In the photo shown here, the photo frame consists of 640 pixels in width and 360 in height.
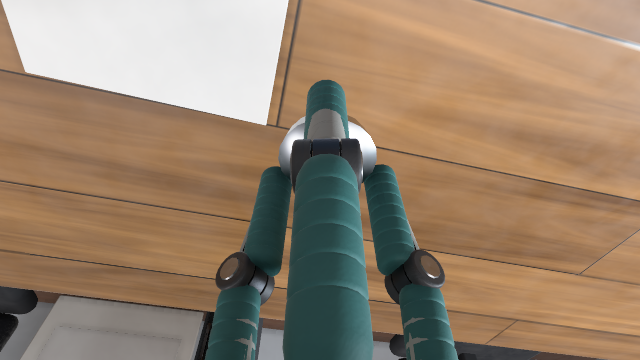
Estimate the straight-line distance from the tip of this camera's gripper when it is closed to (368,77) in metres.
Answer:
0.174

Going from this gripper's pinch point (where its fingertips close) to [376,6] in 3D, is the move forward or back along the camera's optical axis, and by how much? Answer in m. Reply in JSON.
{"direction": "forward", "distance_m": 0.113}

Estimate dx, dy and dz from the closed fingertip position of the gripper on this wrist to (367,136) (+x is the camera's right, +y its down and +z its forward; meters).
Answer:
(0.015, -0.013, -0.003)

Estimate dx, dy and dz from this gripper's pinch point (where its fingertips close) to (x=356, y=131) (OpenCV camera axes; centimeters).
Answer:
(1.1, -1.5, -0.5)

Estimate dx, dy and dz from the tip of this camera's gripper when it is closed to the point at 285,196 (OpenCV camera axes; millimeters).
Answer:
(-17, 10, 3)

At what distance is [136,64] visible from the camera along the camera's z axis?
274 mm

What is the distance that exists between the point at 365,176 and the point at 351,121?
27 mm

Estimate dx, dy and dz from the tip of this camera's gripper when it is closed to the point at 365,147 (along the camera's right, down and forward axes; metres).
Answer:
(0.015, -0.009, -0.001)

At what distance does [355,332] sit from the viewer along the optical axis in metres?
0.048

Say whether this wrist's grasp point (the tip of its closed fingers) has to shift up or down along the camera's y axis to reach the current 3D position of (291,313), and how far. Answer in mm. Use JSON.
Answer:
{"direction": "down", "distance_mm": 24}

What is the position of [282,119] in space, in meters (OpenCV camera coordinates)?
(-0.034, -0.055, 0.310)

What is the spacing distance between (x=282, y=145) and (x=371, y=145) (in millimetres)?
35

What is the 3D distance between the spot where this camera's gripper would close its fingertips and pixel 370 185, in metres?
0.019

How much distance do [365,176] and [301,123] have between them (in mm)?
36

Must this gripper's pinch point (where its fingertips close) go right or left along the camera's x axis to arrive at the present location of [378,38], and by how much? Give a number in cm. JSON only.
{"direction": "right", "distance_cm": 4.2}

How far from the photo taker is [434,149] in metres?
0.331

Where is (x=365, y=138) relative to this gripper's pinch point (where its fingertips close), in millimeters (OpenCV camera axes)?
(14, -12, -3)

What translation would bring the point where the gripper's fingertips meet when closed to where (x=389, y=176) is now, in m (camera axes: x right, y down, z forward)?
(0.026, 0.002, 0.006)

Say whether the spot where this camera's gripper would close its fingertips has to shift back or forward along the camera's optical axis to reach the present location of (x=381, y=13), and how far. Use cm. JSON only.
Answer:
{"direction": "forward", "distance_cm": 11.6}

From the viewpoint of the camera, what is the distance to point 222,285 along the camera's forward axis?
108mm
